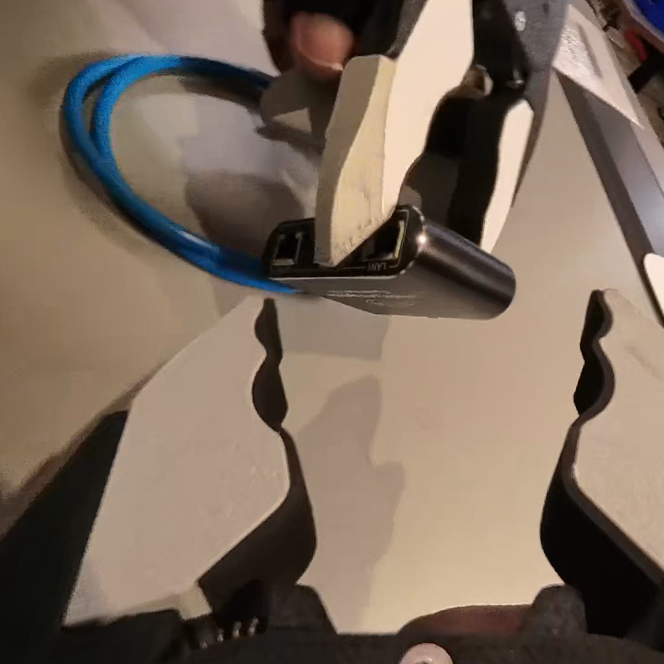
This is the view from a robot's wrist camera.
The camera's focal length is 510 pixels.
Q: Compare the spot at 223,536 with the spot at 521,166: which one is closer to the camera?
A: the spot at 223,536
Q: Which is at a greater distance from the camera, the spot at 651,58 or the spot at 511,284?
A: That would be the spot at 651,58.
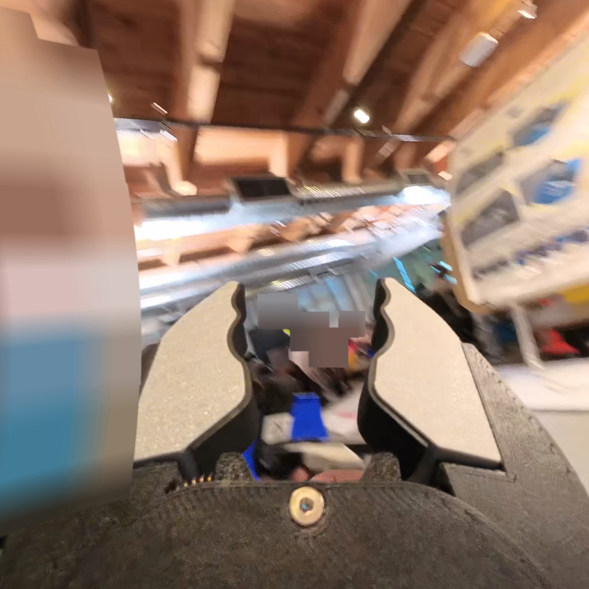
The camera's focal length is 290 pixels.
Q: Compare the spot at 178,46 with the spot at 459,18: which one is closer to the camera?
A: the spot at 178,46
Q: Which is at a greater distance from the camera, the spot at 349,54 or the spot at 527,107?
A: That would be the spot at 349,54.
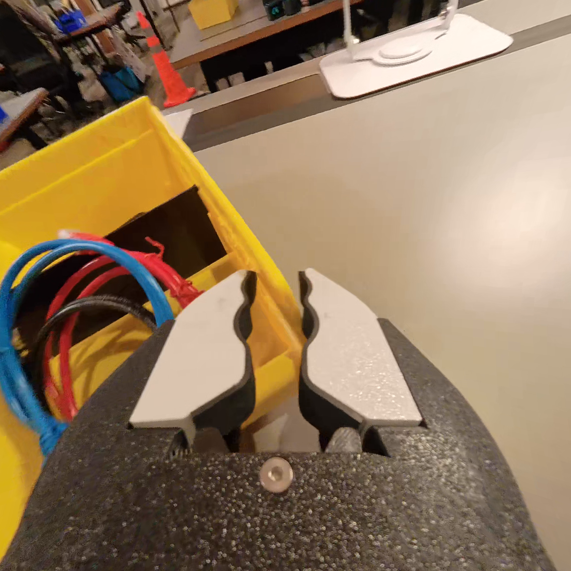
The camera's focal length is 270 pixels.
Q: Compare the spot at 48,434 with the spot at 418,0: which one is closer to the camera?
A: the spot at 48,434
Q: Which is at a greater distance from the camera, the spot at 265,141 or the spot at 189,226?
A: That would be the spot at 265,141.
